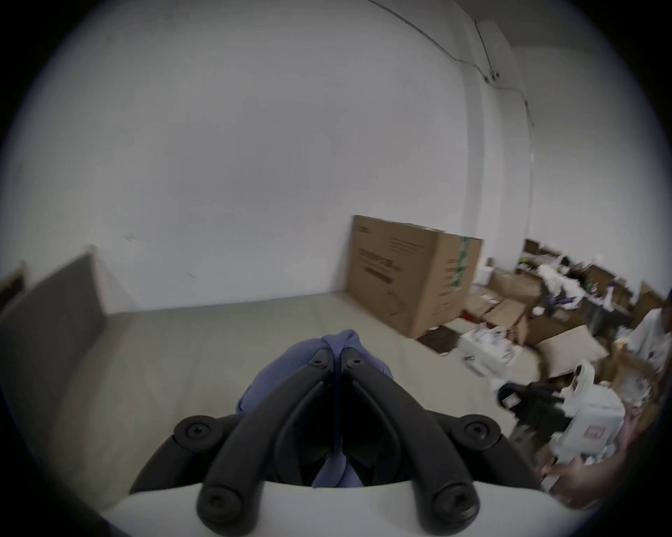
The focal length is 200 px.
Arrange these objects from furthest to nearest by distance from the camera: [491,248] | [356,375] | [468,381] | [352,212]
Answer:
[491,248] → [352,212] → [468,381] → [356,375]

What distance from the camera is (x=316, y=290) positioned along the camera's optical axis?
1.229 m

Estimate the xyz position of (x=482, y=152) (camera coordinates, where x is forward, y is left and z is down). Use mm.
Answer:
(1539, -1593, -1279)

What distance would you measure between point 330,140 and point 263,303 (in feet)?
3.218

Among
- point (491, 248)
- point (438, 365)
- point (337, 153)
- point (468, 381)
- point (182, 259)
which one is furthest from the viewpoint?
point (491, 248)

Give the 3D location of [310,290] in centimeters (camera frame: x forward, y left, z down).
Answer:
(120.9, 15.5, 13.0)

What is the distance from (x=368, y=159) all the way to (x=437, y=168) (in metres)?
0.752

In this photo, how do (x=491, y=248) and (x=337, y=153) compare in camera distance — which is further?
(x=491, y=248)

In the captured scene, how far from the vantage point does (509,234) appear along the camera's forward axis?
1.972 m

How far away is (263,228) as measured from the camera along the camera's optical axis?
957 millimetres

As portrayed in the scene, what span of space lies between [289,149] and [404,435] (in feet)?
3.634

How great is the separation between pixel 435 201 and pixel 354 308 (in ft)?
3.873

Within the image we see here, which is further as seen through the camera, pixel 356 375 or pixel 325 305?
pixel 325 305

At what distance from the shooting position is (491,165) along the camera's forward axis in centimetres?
165.0

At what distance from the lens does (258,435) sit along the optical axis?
0.142ft

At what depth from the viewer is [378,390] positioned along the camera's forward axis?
68 mm

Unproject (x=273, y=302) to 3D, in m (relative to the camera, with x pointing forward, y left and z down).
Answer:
(1.038, 0.339, 0.182)

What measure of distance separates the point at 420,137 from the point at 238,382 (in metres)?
1.834

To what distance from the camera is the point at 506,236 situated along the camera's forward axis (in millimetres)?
2010

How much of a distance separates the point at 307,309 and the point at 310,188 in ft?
2.138

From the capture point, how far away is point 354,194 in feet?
3.790

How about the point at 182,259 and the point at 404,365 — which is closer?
the point at 404,365

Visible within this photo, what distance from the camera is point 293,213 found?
1011 mm
